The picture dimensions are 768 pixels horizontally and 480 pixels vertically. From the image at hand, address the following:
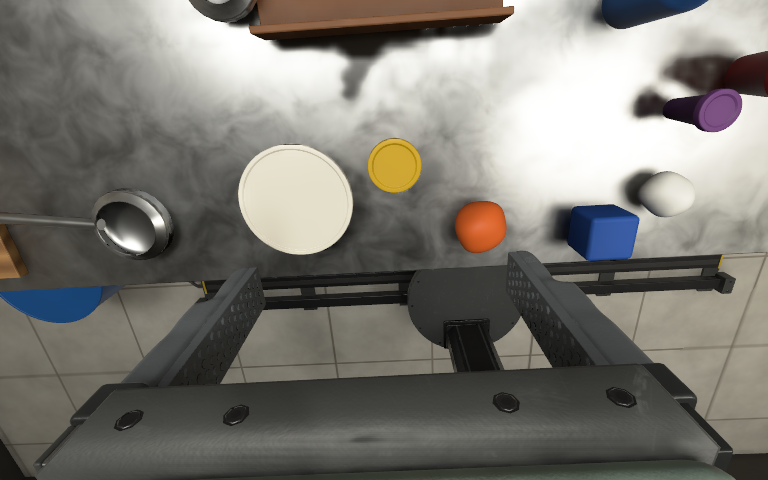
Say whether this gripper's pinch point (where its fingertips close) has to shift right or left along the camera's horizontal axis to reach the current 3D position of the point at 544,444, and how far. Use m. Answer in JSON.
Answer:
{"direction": "right", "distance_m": 0.026}

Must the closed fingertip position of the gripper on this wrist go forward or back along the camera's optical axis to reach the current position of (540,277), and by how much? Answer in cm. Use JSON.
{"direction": "back", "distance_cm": 3.0}

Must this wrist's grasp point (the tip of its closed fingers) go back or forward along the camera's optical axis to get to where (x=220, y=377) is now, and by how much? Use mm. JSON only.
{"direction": "back", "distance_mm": 42}

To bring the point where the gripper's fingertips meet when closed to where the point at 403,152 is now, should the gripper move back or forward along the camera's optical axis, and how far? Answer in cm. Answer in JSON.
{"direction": "forward", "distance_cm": 24.4}

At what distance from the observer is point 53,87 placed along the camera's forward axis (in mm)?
451

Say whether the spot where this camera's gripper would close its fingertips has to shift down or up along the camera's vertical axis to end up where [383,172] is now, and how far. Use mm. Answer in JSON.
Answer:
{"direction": "up", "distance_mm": 96}

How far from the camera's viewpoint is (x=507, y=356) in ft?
5.415

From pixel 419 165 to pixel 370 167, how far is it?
0.056 m

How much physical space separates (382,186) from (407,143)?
0.057 meters

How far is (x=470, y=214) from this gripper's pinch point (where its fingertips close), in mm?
323

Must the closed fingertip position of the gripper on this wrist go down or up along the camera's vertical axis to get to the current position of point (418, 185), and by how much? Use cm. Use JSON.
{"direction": "up", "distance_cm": 9.3}

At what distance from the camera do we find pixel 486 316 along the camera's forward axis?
4.226 ft

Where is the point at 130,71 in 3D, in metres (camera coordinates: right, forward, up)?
(-0.314, 0.443, 0.208)

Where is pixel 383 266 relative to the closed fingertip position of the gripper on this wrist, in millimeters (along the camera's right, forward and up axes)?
(0, 376, -22)

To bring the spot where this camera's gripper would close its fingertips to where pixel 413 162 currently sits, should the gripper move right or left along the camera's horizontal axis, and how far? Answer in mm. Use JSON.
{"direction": "right", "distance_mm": 34}

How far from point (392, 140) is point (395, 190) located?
57 mm

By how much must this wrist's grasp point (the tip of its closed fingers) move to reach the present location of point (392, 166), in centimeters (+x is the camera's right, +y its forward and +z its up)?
(1.0, 25.0, 10.2)

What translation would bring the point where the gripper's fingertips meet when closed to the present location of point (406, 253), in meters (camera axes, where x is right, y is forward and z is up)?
(0.034, 0.368, -0.002)

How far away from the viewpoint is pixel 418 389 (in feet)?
0.230

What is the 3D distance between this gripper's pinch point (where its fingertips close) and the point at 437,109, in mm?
352
